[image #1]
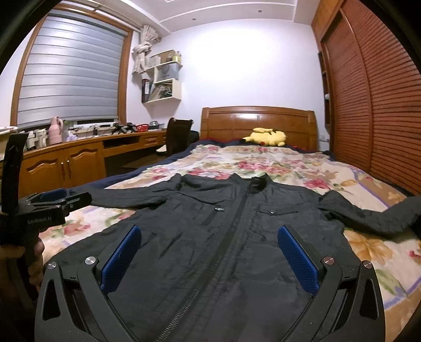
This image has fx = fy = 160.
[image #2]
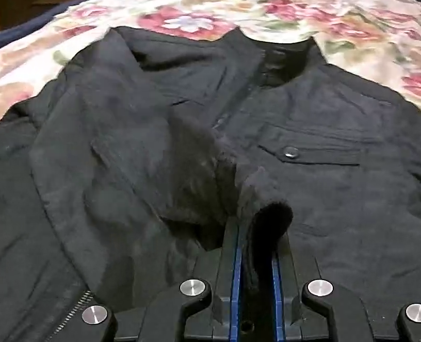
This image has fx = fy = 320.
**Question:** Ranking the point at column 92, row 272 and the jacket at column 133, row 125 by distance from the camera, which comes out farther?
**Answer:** The jacket at column 133, row 125.

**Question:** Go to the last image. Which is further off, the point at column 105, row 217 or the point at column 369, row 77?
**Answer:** The point at column 369, row 77.

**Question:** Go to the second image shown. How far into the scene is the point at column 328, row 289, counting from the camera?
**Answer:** 3.0 inches.

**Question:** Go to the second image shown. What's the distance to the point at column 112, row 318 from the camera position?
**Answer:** 2.8 inches.

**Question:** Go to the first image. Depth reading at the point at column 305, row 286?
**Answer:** 2.4 inches.

